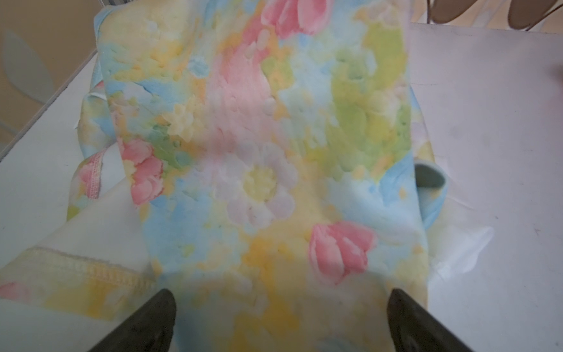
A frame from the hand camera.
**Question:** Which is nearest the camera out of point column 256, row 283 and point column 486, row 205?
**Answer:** Point column 256, row 283

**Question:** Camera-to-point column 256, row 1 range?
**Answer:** Approximately 11.1 cm

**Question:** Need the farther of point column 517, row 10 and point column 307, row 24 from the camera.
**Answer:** Point column 517, row 10

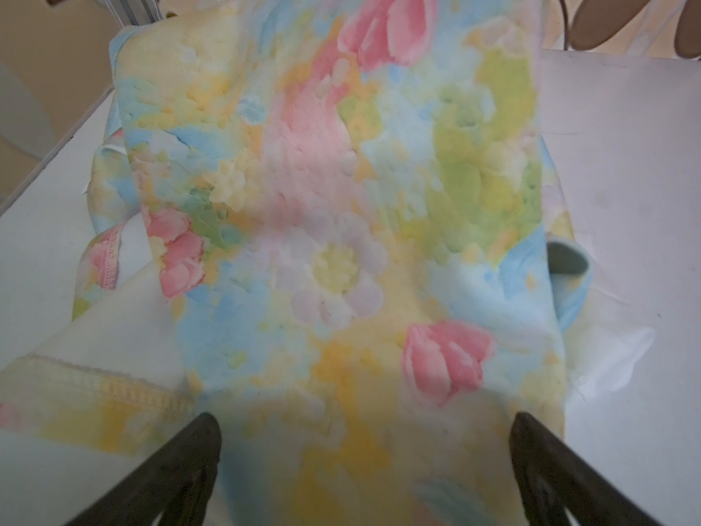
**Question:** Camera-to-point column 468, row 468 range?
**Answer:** Approximately 9.5 cm

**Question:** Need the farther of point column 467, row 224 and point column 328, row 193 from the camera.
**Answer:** Point column 328, row 193

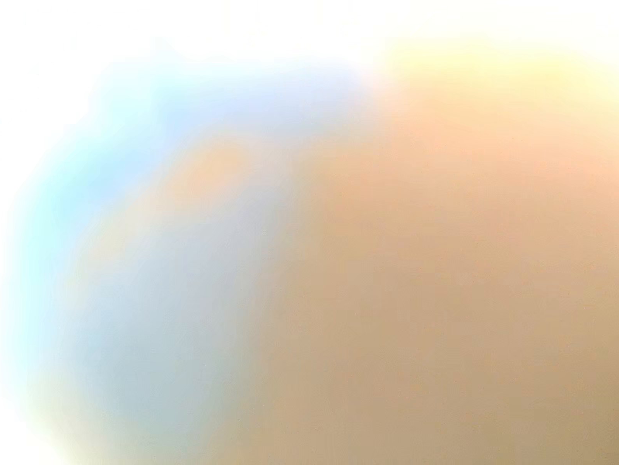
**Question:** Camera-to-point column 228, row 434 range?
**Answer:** Approximately 3.3 cm

